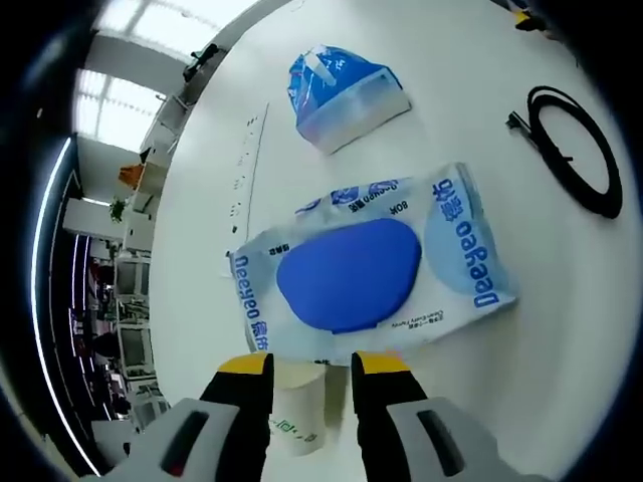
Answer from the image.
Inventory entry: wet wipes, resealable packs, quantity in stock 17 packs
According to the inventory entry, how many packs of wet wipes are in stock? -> 17 packs
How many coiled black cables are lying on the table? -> One
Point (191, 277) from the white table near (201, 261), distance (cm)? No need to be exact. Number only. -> 5
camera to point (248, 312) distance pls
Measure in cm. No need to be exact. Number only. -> 19
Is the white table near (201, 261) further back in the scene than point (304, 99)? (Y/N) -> Y
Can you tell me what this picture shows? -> A wide-angle view from a gripper over a white table holding a pack of wipes with a blue lid, another blue and clear package, a white cylindrical object and a coiled black cable, with a room in the background.
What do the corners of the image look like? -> Mostly dark, especially on the right
